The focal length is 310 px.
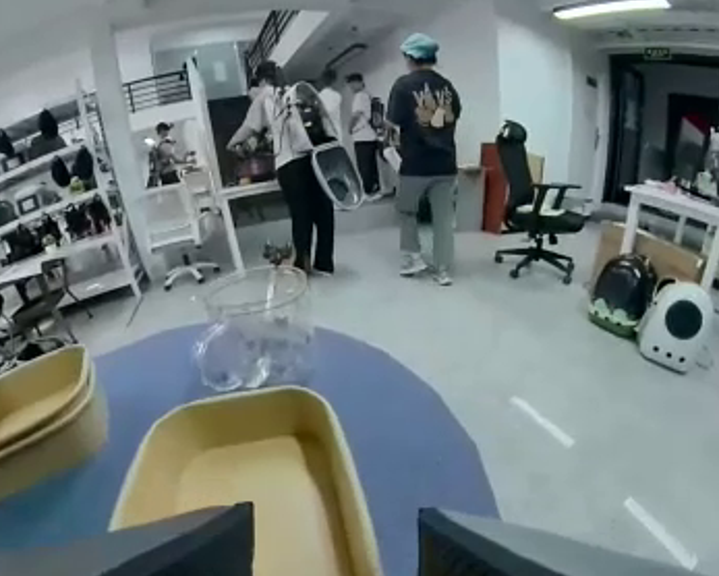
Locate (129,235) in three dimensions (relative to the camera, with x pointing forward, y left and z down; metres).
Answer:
(2.692, 2.232, -0.614)

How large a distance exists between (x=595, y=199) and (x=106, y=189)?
5871 millimetres

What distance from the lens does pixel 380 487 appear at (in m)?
0.162

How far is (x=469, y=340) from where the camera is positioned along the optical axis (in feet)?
4.856

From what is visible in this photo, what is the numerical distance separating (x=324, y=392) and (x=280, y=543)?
0.441 ft

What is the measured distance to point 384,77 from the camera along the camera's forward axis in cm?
431.6

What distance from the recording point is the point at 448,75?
11.223 ft

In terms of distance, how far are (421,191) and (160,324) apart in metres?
1.936

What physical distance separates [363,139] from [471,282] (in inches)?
98.35

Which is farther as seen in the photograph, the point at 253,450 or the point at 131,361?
the point at 131,361

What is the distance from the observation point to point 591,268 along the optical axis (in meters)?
2.334

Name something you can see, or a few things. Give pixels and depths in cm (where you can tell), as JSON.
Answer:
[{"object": "tray", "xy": [272, 504], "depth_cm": 14.4}, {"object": "glass bowl", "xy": [251, 332]}, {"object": "blue table", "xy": [398, 409], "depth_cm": 22.9}]

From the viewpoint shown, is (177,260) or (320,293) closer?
(320,293)

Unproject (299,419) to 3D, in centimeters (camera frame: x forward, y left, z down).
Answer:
(18.7, 3.9, 8.4)

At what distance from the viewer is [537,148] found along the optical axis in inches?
131.91

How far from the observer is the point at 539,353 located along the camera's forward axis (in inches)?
53.07

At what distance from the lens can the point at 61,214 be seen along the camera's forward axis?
201.9 cm

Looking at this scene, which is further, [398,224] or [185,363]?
[398,224]
